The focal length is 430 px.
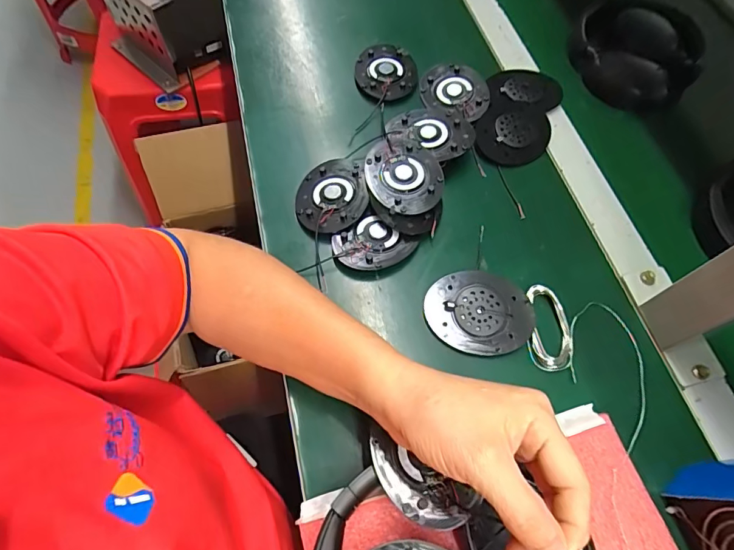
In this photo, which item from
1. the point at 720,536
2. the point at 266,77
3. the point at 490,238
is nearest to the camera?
the point at 720,536

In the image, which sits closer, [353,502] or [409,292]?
[353,502]

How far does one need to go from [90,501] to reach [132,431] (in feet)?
0.147

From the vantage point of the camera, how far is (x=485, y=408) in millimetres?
223

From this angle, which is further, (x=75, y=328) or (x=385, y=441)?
(x=385, y=441)

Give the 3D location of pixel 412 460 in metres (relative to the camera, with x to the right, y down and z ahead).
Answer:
(0.029, 0.117, 0.273)

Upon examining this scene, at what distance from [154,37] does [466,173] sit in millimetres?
660

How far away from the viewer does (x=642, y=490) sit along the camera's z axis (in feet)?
0.979

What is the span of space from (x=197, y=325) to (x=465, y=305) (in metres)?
0.210

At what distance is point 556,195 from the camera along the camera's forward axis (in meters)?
0.415

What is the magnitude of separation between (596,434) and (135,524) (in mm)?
301

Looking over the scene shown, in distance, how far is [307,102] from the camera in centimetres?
45.4

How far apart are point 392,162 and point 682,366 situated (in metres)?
0.293

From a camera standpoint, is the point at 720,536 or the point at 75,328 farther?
the point at 720,536

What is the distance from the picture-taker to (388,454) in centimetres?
28.1

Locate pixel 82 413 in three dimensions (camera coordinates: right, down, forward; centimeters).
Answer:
(-14.7, 7.1, 22.2)

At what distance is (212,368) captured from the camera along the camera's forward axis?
764 millimetres

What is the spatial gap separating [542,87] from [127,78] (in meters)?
0.771

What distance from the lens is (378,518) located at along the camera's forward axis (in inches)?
11.38

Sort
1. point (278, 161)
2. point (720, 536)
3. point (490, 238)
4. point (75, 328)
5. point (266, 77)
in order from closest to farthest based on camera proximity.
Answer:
point (75, 328)
point (720, 536)
point (490, 238)
point (278, 161)
point (266, 77)

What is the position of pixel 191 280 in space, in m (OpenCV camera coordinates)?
(-0.130, 0.004, 0.319)

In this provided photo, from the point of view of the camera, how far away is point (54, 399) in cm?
21.1

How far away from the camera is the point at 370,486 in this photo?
27.9 centimetres
